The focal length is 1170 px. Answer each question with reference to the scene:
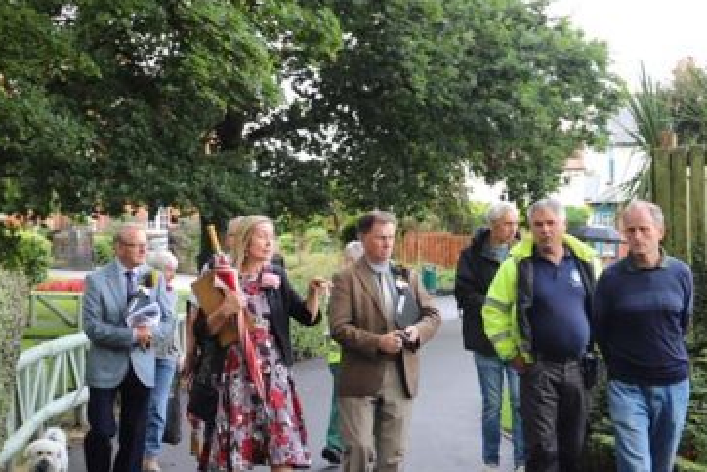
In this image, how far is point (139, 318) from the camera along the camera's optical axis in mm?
7864

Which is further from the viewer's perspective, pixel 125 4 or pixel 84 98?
pixel 84 98

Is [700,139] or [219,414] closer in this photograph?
[219,414]

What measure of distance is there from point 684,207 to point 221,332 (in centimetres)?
451

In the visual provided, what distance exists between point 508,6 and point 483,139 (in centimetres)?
327

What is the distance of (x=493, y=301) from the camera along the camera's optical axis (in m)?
7.55

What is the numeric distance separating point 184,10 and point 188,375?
8.28 m

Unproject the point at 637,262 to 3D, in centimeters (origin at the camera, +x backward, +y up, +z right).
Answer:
(-672, -14, 158)

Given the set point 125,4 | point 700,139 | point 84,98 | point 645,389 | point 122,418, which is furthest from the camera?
point 84,98

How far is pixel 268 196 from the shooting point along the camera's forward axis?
23.7m

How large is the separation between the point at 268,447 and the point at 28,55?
12595 mm

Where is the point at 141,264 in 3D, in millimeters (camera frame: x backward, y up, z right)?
(-8094, -199, -1482)

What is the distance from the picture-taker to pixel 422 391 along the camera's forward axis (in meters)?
15.3

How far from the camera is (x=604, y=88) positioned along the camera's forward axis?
87.3ft

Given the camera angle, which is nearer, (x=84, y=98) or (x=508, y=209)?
(x=508, y=209)

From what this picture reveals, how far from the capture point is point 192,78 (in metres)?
17.3

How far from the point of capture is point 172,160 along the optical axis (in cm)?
2170

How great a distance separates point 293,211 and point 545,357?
58.3ft

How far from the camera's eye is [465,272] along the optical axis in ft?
30.5

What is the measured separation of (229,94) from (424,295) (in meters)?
12.8

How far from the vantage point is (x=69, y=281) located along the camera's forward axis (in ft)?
113

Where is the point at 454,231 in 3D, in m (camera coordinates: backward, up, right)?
(-47.26, 0.21, 3.98)

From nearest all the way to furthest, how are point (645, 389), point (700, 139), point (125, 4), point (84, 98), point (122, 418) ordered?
point (645, 389)
point (122, 418)
point (125, 4)
point (700, 139)
point (84, 98)
